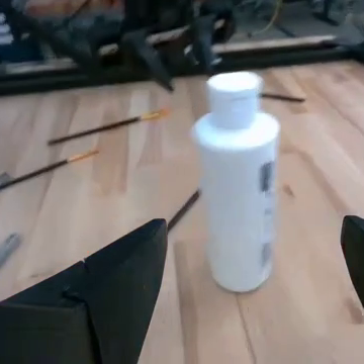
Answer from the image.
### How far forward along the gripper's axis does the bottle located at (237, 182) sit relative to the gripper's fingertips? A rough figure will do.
8 centimetres.

